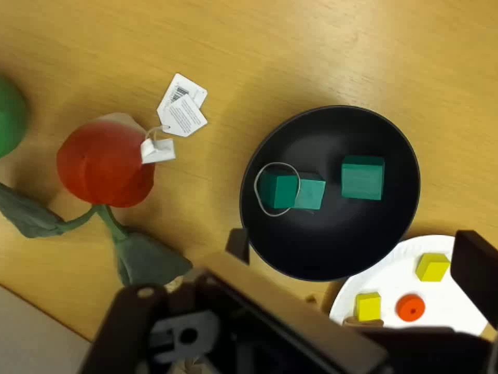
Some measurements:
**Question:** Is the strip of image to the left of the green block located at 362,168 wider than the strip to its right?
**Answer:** yes

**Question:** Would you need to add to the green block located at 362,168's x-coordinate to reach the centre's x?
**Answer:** no

